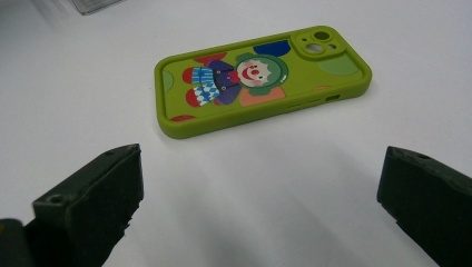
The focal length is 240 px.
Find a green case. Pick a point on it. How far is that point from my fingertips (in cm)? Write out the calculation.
Where the fingertips would meet: pixel (255, 147), depth ≈ 11.2 cm
Green case: pixel (232, 85), depth ≈ 17.1 cm
Ahead = object depth - fingertip depth = 17.1 - 11.2 = 5.9 cm
Right of the fingertips ≈ -1.2 cm
Down from the fingertips ≈ -4.1 cm
Distance = √(ahead² + right² + down²) = √(5.9² + (-1.2)² + (-4.1)²) = 7.3 cm
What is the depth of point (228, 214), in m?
0.13
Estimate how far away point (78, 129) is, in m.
0.17
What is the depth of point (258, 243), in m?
0.12
